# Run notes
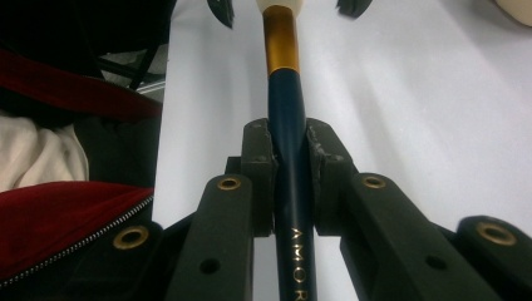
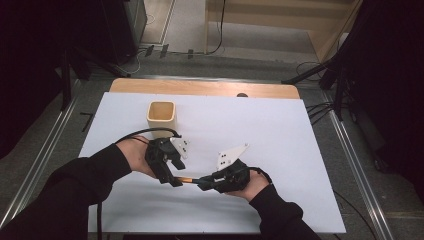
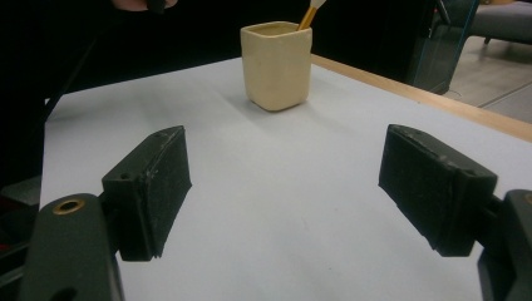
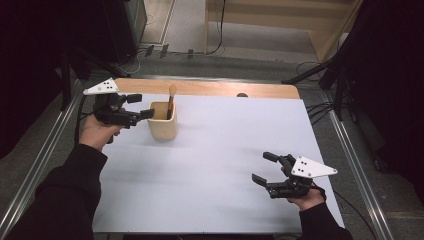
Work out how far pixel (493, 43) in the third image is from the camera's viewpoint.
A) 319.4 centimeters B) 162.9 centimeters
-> A) 319.4 centimeters
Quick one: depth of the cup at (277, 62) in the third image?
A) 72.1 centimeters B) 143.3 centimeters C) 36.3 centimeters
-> C) 36.3 centimeters
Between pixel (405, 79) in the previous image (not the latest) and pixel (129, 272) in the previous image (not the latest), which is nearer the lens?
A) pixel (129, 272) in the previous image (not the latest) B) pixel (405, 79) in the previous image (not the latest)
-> A) pixel (129, 272) in the previous image (not the latest)
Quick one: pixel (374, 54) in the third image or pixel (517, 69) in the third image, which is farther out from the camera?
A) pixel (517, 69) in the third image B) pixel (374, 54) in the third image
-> A) pixel (517, 69) in the third image
